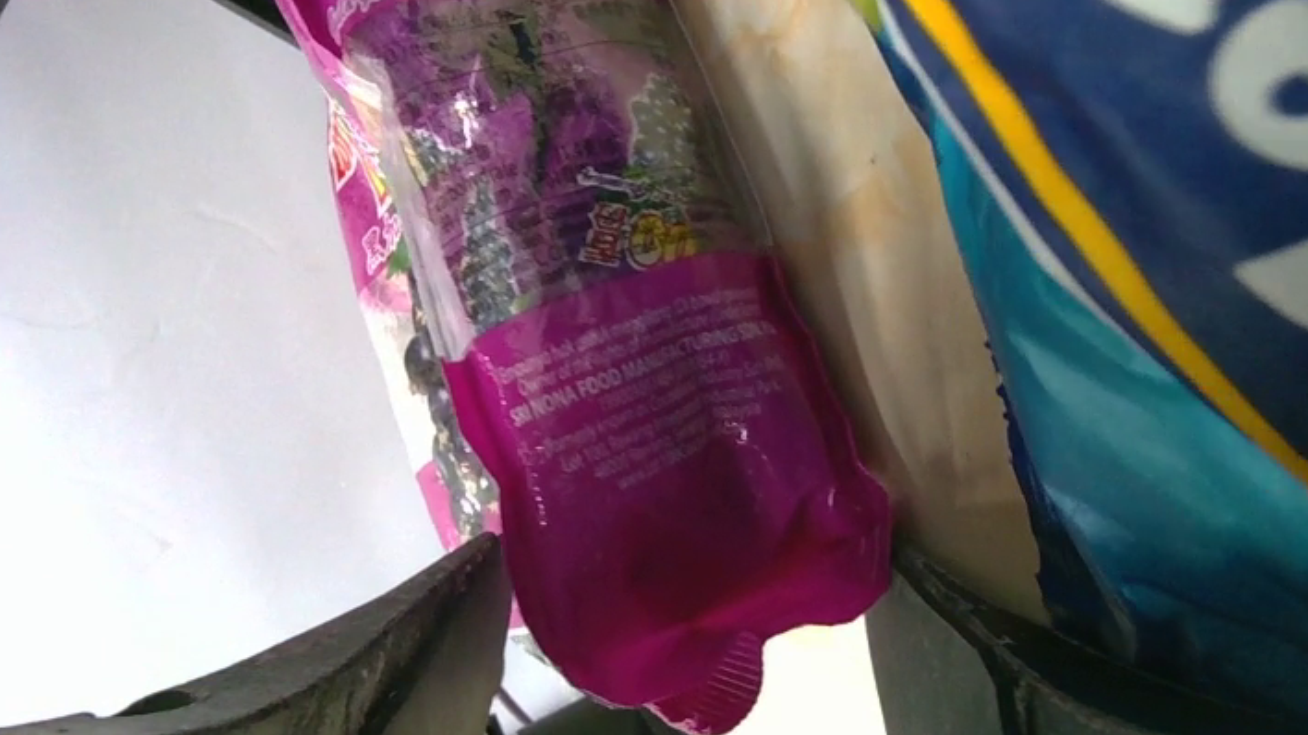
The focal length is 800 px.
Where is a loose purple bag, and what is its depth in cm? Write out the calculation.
Location: (664, 412)
Endpoints: (447, 380), (770, 253)
Span in the image = sqrt((770 - 447)^2 + (380 - 253)^2) = 347 px
True span ≈ 5.5 cm
Depth = focal length * true span / span in the image = 800 * 5.5 / 347 = 12.7 cm
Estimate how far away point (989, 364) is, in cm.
10.5
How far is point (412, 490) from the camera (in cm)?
64.0
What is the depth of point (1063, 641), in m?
0.09
